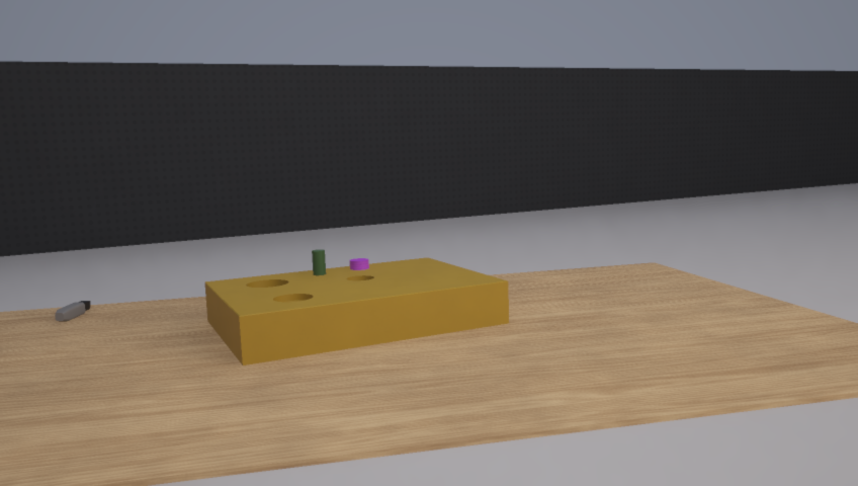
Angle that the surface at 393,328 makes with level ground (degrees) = 90
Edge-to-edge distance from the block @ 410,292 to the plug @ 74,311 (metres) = 0.115
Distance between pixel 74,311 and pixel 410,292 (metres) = 0.289
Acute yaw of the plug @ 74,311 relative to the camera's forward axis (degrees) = 2
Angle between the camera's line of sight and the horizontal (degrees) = 8
